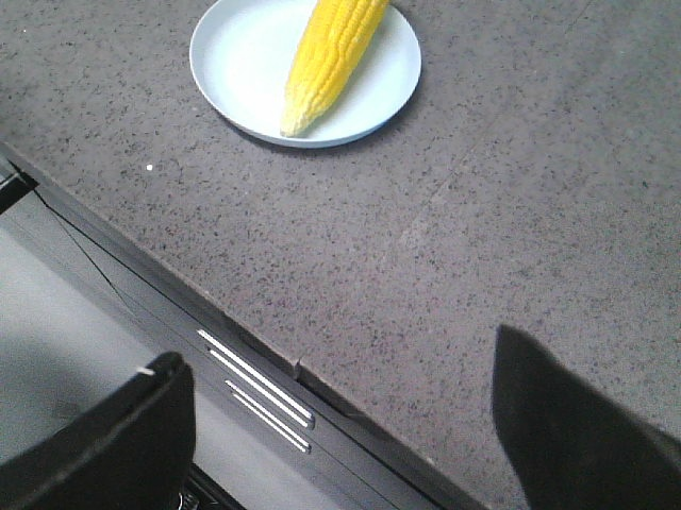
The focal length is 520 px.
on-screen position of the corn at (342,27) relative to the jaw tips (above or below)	above
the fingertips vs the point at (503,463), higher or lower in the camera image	higher
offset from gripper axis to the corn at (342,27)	left by 2 mm, then up by 84 mm
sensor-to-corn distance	391 mm
